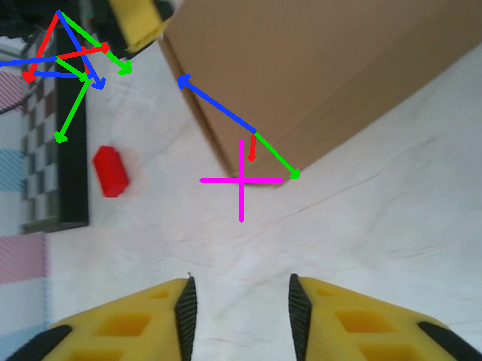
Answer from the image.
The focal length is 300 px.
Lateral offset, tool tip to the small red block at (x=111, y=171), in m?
Left by 0.163 meters
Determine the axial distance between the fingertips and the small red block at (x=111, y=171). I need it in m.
0.272 meters
